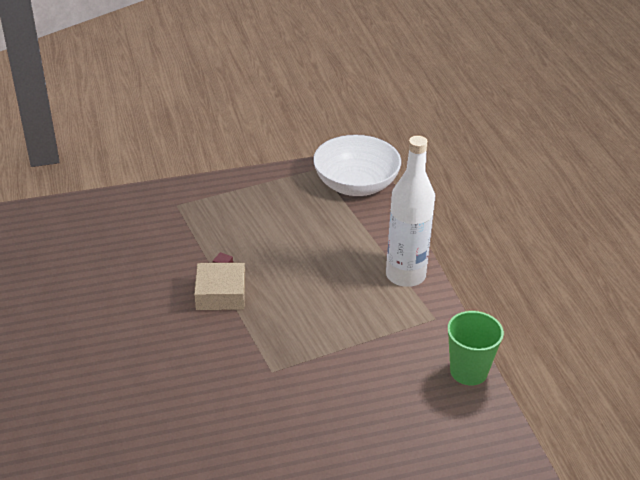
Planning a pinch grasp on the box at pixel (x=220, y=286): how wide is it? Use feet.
0.3 feet
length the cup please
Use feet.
0.4 feet
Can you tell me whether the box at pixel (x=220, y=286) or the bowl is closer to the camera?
The box
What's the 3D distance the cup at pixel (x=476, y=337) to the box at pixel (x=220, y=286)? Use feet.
1.5 feet
